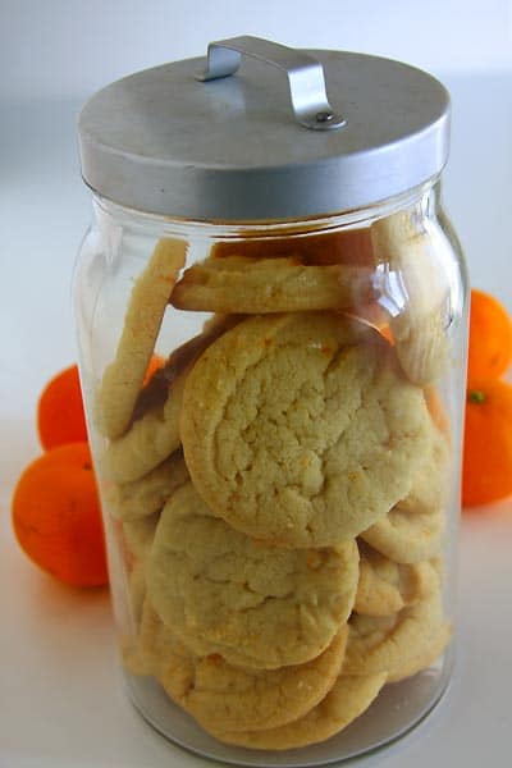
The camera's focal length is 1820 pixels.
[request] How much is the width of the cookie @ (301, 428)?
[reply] ~3.1 inches
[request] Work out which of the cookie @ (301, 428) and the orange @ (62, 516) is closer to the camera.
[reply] the cookie
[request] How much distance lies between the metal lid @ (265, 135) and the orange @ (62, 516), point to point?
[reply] ~8.2 inches
